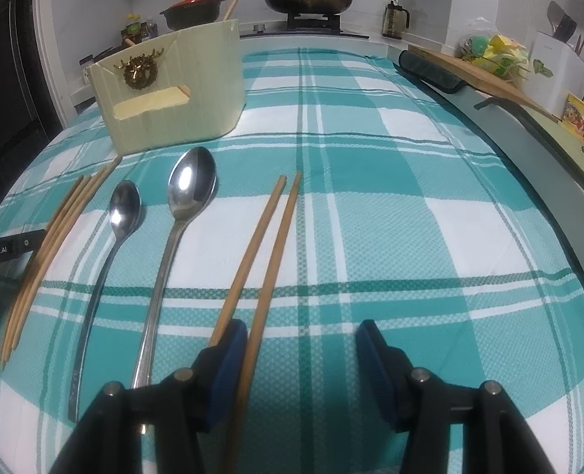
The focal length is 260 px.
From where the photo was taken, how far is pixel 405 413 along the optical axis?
5.6cm

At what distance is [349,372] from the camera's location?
10.6 cm

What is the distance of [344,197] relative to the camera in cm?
18.2

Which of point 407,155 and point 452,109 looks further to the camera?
point 452,109

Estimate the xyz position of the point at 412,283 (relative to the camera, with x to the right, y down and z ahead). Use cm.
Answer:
(6.9, 2.6, 13.5)

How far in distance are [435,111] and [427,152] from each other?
0.540 feet

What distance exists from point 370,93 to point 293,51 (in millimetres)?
367

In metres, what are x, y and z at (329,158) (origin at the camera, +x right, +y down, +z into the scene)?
(0.032, -0.069, 0.216)

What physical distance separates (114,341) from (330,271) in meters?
0.134

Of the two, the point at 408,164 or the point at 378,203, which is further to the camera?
the point at 408,164

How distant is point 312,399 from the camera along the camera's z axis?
0.098m

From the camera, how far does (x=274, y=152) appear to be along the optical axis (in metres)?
0.224

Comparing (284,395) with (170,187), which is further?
(170,187)

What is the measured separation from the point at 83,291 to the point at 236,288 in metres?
0.117

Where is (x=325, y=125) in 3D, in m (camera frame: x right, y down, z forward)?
(0.035, -0.122, 0.259)

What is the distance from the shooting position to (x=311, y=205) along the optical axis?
0.581 ft

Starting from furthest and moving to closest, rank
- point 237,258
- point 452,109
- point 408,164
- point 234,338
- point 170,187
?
1. point 452,109
2. point 408,164
3. point 170,187
4. point 237,258
5. point 234,338

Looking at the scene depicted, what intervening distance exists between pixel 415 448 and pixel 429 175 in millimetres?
215

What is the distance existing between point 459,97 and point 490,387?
406 millimetres

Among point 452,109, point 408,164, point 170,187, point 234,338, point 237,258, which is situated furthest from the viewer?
point 452,109

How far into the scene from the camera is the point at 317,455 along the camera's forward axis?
8.0 cm

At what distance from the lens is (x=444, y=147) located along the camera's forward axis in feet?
0.783

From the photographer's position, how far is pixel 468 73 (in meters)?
0.255
